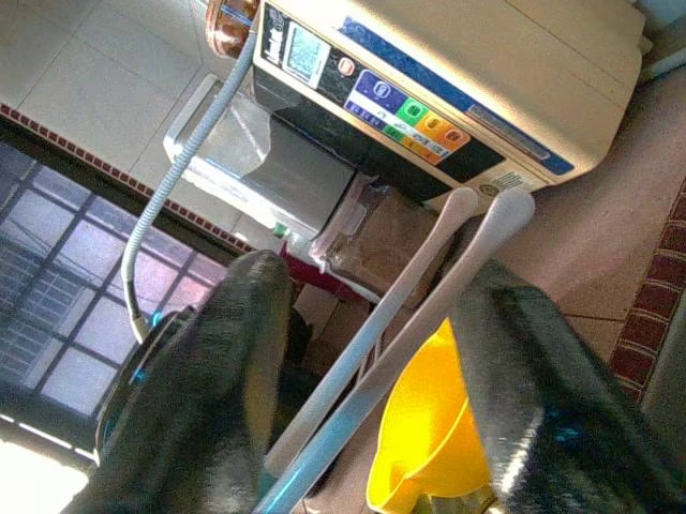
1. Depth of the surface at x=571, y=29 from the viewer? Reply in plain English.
I'd estimate 11.8 inches.
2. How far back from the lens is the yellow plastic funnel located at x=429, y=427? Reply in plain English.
The camera is 12.6 inches from the yellow plastic funnel located at x=429, y=427.
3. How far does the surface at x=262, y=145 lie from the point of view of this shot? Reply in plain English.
19.8 inches.
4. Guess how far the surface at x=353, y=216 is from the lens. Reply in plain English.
I'd estimate 18.8 inches.
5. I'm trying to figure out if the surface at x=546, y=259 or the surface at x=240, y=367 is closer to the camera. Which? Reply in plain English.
The surface at x=240, y=367 is closer to the camera.
